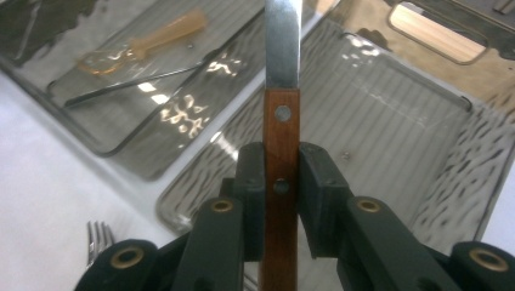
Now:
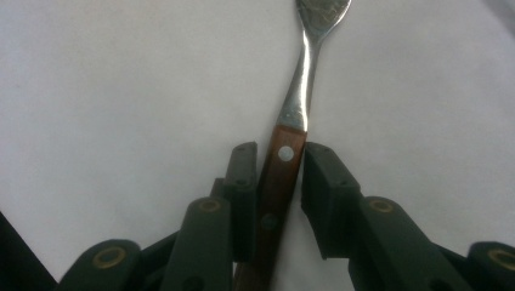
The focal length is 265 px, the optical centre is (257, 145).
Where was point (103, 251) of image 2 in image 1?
on the gripper
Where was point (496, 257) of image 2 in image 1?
on the gripper
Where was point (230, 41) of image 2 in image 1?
out of view
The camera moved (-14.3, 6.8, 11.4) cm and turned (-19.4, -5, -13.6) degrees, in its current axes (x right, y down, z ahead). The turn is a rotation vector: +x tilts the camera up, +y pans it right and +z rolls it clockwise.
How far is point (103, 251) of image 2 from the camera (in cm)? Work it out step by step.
Same point in image 1: it moves with the camera, so can't triangulate
Estimated depth ≈ 5.6 cm
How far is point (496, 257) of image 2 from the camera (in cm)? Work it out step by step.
Same point in image 1: it moves with the camera, so can't triangulate
Estimated depth ≈ 5.3 cm
